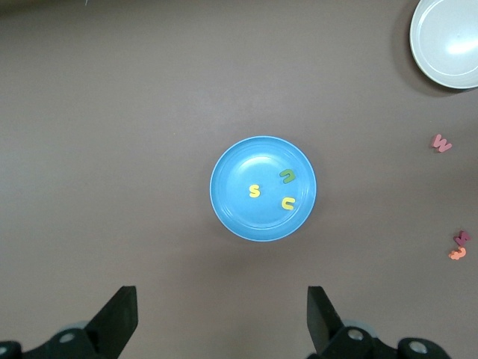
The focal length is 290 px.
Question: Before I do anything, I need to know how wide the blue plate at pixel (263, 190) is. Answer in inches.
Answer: 7.7 inches

